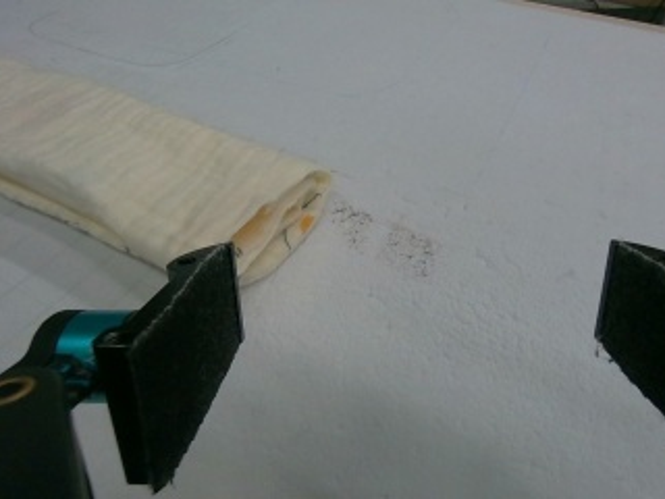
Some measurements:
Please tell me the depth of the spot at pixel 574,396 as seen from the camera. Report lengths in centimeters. ~13.6cm.
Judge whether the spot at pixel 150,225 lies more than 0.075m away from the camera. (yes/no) Yes.
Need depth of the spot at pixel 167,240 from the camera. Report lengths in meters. ~0.160m.
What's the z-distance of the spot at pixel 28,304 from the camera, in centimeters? ~17.3cm.
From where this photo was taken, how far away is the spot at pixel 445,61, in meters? ~0.290m.
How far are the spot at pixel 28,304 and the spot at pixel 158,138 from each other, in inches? ~3.1in.
